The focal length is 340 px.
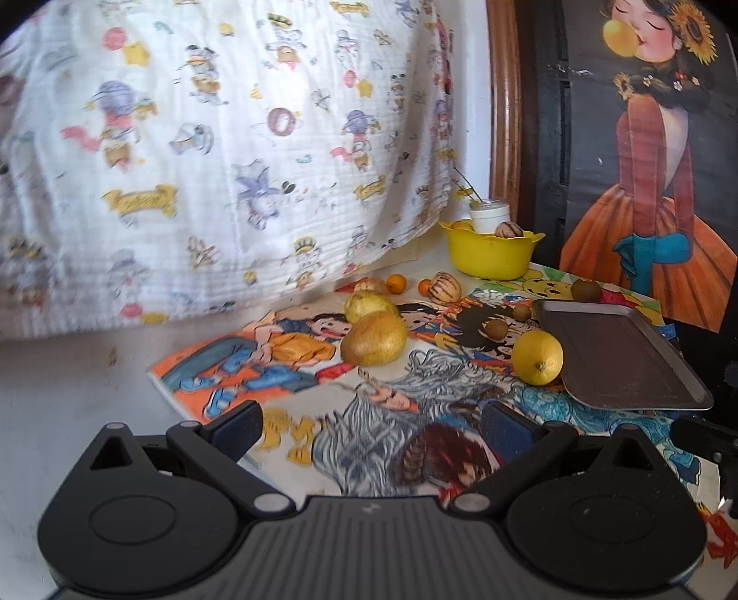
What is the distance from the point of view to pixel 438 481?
196 mm

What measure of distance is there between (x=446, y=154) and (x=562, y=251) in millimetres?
506

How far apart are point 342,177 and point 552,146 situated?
0.756 meters

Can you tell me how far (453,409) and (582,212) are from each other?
85.1cm

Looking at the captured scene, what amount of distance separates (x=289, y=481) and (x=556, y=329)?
41.6cm

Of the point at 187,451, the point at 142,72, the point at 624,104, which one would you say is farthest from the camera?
the point at 624,104

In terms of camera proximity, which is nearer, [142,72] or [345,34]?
[142,72]

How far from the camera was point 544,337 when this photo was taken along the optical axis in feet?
1.017

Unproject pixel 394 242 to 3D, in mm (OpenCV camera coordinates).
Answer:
(38, -132, 571)

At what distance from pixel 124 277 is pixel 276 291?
0.182 metres

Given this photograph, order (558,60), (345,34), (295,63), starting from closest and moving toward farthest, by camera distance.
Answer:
(295,63) → (345,34) → (558,60)

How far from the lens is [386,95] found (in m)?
0.419

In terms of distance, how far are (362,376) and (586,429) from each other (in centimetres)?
21.9

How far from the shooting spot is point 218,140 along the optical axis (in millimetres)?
279

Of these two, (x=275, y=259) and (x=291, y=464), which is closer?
(x=291, y=464)

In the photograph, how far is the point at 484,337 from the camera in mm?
425

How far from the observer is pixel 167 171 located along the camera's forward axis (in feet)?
0.827

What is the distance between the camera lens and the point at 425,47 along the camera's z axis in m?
0.504

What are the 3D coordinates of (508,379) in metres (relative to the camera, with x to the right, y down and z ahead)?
(0.141, 0.061, 0.331)

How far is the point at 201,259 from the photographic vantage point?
303 mm

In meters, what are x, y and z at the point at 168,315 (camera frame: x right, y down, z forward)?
(-0.205, -0.005, 0.302)

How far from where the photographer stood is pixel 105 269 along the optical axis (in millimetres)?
236

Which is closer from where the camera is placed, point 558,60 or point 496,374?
point 496,374
